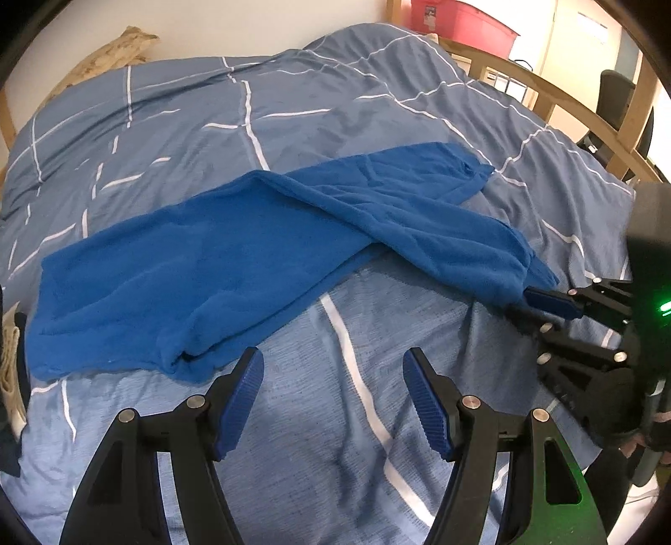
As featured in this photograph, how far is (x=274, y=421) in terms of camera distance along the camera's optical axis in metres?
0.154

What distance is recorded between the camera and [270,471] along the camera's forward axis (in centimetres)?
13.4

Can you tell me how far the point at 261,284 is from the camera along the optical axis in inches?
7.40

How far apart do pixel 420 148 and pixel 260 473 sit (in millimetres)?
409

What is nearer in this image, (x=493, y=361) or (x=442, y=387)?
(x=442, y=387)

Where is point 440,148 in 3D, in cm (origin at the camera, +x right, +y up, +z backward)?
(15.9, 20.2, -31.8)

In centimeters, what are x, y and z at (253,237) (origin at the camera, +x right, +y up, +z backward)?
(-6.9, 4.2, -21.4)

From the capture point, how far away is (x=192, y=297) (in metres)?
0.181

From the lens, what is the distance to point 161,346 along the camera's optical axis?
0.149 m

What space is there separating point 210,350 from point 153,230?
0.148 meters

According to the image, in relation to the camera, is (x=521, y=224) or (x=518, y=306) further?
(x=521, y=224)

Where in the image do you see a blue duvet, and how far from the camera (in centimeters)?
(293,100), 40.7 centimeters

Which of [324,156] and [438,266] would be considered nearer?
[438,266]

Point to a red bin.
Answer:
(456, 21)

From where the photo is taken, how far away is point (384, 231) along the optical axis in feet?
0.638

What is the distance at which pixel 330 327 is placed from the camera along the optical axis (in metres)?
0.194

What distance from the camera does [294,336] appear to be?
191mm

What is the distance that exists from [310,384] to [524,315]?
0.173 m

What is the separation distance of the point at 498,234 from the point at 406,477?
0.216 m
